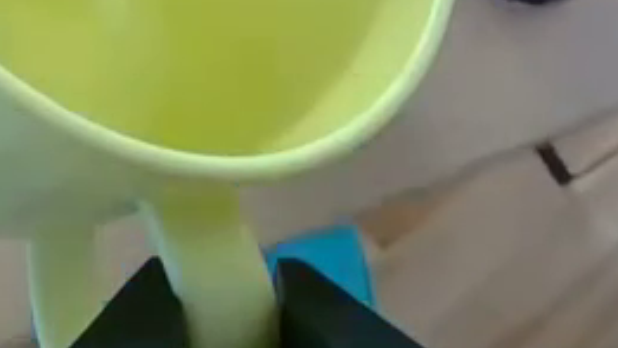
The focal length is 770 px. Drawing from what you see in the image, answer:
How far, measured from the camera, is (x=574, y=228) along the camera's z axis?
0.51 m

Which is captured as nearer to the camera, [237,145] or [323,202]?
[237,145]

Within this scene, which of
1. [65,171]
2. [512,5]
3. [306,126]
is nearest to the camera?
[65,171]

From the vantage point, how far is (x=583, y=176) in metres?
0.53

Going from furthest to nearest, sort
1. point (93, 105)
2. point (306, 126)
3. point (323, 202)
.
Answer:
1. point (323, 202)
2. point (93, 105)
3. point (306, 126)

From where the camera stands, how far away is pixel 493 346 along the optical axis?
0.45 meters

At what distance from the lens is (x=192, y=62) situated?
0.455ft

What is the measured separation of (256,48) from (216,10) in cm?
1.2

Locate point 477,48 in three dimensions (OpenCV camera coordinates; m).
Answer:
(0.069, -0.053, 0.342)

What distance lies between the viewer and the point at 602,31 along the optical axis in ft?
1.21

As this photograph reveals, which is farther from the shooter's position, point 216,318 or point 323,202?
point 323,202

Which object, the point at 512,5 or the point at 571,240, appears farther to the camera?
the point at 571,240

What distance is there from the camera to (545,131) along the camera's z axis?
0.33 metres

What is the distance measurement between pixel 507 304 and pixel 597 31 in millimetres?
171

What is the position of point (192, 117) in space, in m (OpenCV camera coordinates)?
(-0.021, -0.010, 0.133)

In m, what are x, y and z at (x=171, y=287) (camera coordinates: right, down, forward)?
(-0.017, 0.014, 0.092)

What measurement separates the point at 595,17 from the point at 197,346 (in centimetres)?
32.8

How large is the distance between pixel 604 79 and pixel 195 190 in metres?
0.30

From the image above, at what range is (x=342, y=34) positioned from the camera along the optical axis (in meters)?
0.12

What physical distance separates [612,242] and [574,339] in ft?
0.24

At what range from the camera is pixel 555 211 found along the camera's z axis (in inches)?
19.96

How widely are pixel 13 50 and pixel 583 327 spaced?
416 mm

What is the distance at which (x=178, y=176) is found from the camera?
80 millimetres
